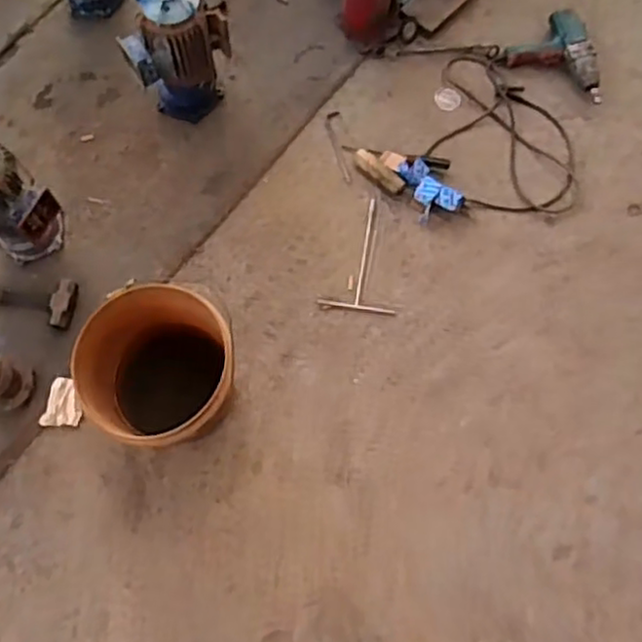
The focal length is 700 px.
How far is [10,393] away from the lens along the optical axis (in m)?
1.531

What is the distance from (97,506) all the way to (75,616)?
22.5 centimetres

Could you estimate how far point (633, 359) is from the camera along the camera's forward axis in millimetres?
1735

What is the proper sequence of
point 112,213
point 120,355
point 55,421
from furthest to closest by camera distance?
point 112,213, point 55,421, point 120,355

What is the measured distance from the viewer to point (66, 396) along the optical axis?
1.576 m

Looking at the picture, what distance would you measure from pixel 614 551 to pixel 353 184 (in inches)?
40.45

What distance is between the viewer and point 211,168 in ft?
5.869

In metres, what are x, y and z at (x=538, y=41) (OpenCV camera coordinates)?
(0.629, -0.813, 2.016)

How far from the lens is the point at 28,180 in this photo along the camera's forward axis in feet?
4.867

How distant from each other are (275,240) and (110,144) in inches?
20.97

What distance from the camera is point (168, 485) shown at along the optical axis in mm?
1585

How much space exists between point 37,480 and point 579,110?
1686 mm

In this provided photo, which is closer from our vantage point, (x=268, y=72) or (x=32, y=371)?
(x=32, y=371)

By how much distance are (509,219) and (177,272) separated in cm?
85.6

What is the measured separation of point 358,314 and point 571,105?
0.856m

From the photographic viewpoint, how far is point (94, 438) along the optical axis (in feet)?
5.248

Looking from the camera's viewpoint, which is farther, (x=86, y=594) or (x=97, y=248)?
(x=97, y=248)

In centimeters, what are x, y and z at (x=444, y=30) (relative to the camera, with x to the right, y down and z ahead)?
(35.4, -83.2, 196.6)

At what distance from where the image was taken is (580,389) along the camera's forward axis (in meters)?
1.669

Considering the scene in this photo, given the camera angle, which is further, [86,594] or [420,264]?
[420,264]

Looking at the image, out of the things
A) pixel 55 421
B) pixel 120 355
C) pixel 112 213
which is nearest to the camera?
pixel 120 355

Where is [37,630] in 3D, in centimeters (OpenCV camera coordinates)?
(-60.9, 66.3, 150.6)

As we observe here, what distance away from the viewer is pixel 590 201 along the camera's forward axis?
6.046 ft
